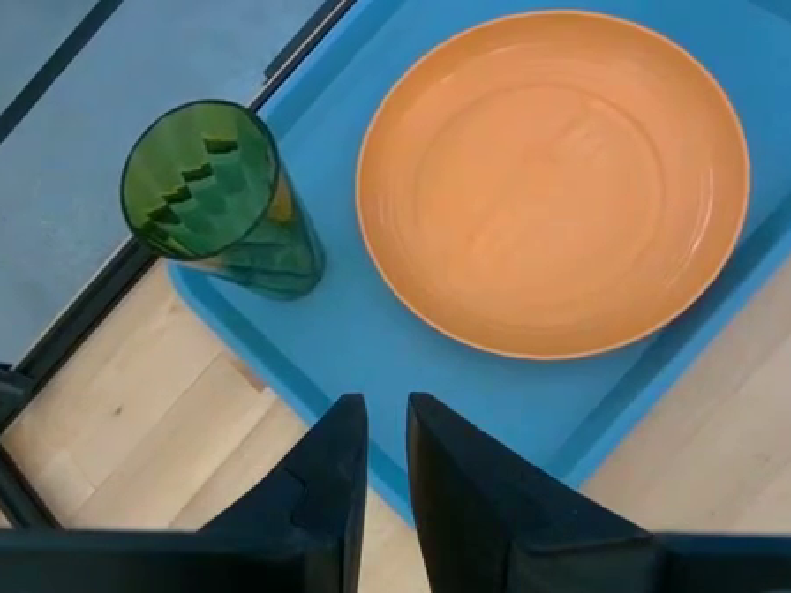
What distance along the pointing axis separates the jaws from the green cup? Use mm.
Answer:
267 millimetres along the approach axis.
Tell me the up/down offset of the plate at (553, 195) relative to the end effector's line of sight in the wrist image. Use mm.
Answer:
Approximately 4 millimetres up.
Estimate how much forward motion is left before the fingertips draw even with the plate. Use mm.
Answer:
It's 310 millimetres.
